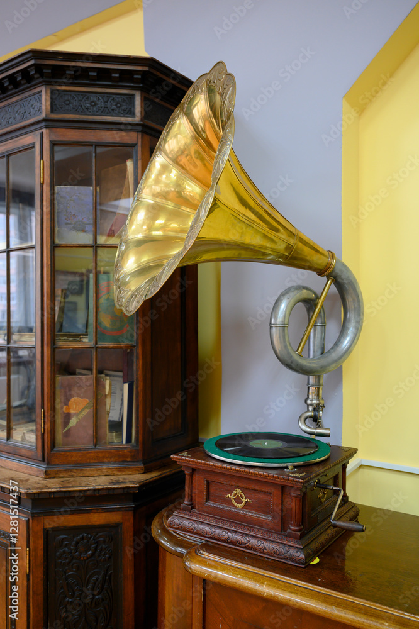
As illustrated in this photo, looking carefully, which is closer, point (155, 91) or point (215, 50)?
point (155, 91)

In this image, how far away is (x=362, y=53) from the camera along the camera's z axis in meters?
1.60

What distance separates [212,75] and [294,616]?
1.43m

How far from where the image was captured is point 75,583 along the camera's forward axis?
148cm

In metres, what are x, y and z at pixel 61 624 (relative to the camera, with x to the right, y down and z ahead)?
(-0.48, 1.01, 1.48)

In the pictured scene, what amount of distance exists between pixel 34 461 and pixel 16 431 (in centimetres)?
15

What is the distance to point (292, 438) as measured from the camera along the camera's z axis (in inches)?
53.3

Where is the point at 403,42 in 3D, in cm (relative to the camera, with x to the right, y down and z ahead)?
(68, -95, 158)

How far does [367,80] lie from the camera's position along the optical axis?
1646 mm

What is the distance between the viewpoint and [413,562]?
42.9 inches

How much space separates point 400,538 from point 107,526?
904 millimetres

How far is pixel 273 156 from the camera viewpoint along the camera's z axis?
5.96ft

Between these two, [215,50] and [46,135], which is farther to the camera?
[215,50]

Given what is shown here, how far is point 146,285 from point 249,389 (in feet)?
2.32

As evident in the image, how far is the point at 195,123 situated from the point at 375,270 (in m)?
0.84

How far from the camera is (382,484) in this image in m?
1.67

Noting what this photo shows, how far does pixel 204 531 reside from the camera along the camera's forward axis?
1190 mm

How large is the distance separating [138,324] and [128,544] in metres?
0.73

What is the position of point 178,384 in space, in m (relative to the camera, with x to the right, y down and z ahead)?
(-0.12, 0.27, 1.77)

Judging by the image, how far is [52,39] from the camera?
269cm
